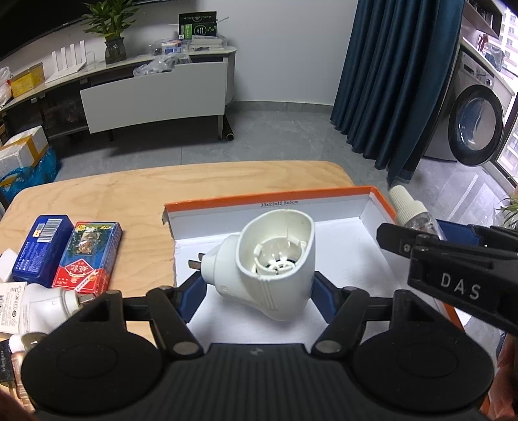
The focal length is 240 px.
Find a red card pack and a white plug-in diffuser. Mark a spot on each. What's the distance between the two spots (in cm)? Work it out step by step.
Red card pack: at (85, 268), depth ~ 18.8 cm
White plug-in diffuser: at (279, 282), depth ~ 11.0 cm
Difference across the image ~ 17.9 cm
Depth difference = 18.8 - 11.0 = 7.8 cm
Total distance = sqrt(difference across the image**2 + depth difference**2) = sqrt(17.9**2 + 7.8**2) = 19.5 cm
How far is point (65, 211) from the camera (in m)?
0.26
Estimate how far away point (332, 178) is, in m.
0.35
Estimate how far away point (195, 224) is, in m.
0.23
